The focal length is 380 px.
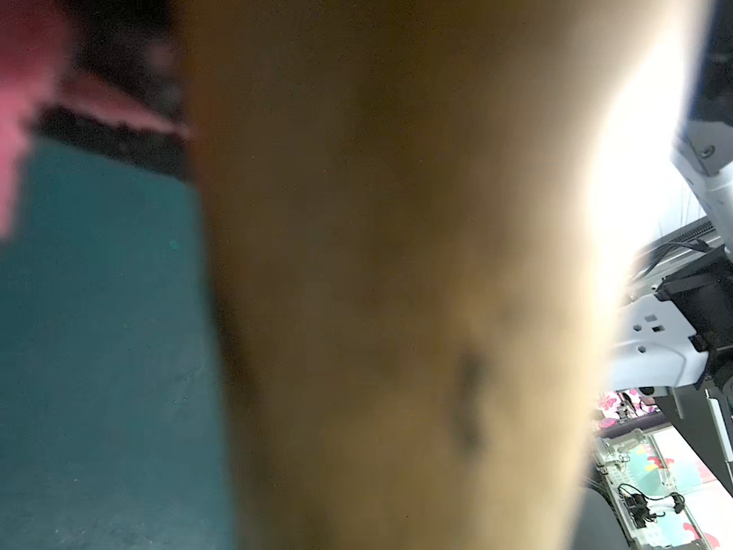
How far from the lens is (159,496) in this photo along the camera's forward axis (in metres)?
0.244

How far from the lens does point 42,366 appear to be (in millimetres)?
221

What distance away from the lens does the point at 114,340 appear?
0.261 m

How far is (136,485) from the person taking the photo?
236 mm

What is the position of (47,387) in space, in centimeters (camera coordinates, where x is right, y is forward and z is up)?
(-17.9, 21.9, -5.9)

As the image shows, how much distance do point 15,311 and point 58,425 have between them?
0.217 feet

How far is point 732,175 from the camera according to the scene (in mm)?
201

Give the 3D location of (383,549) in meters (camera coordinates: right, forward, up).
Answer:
(0.003, 0.064, -0.043)

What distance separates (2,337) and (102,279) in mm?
69

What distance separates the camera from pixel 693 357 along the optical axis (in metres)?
0.277

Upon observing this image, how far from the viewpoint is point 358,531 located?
0.211 ft

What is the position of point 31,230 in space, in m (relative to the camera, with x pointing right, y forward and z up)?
(-0.213, 0.247, 0.026)

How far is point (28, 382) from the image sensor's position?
213 mm

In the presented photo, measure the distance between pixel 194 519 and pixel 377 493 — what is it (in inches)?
9.95

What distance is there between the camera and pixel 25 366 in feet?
0.703

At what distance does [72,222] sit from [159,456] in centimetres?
16.4
